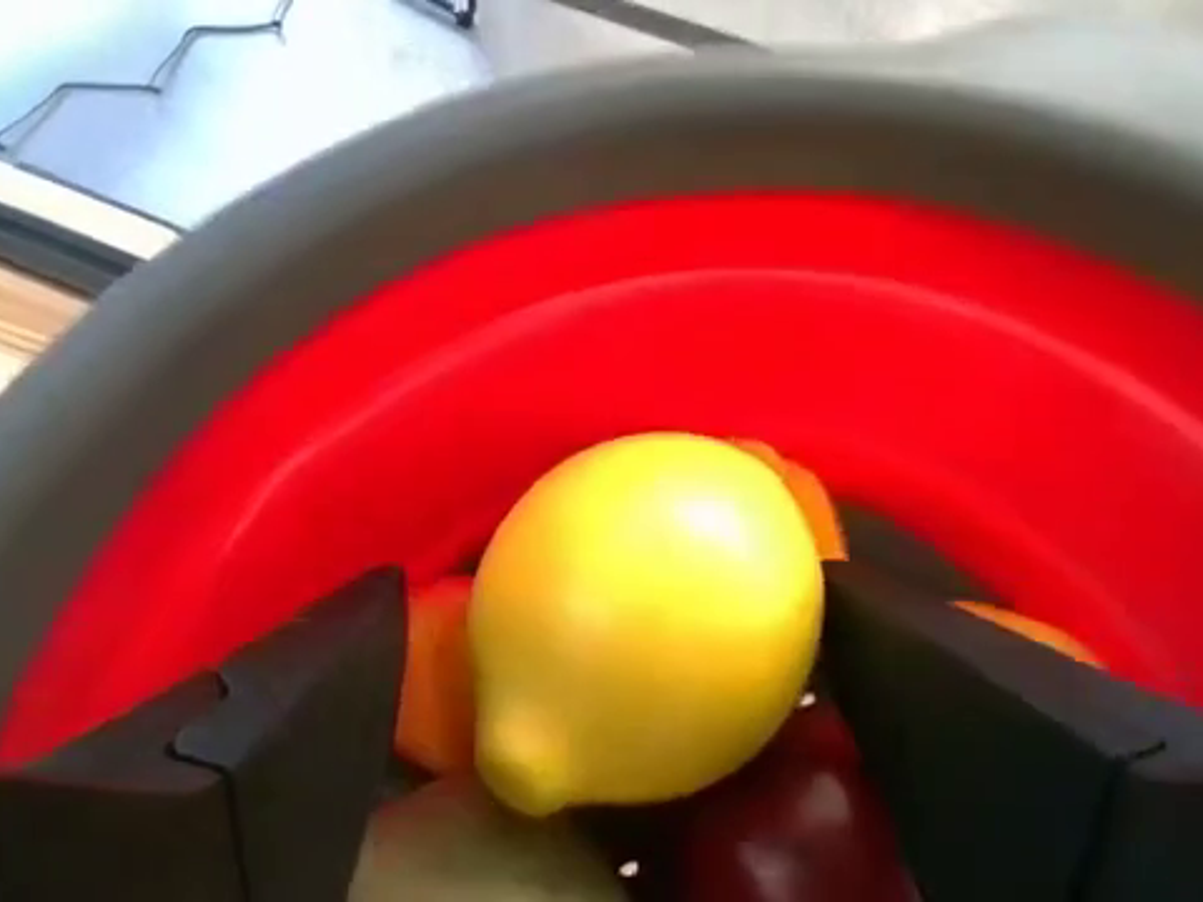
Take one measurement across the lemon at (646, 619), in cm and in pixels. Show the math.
True size ~ 4.7 cm
Edge pixels: (635, 437), (657, 800)
Apparent size = sqrt((657 - 635)**2 + (800 - 437)**2) = 364 px
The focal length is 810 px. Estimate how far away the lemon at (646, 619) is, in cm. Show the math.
Depth = focal length * true size / apparent size = 810 * 4.7 / 364 = 10.5 cm
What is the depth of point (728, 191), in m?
0.105
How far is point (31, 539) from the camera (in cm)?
7.7
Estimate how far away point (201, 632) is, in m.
0.097
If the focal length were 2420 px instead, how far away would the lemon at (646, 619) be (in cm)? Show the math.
Depth = focal length * true size / apparent size = 2420 * 4.7 / 364 = 31.2 cm
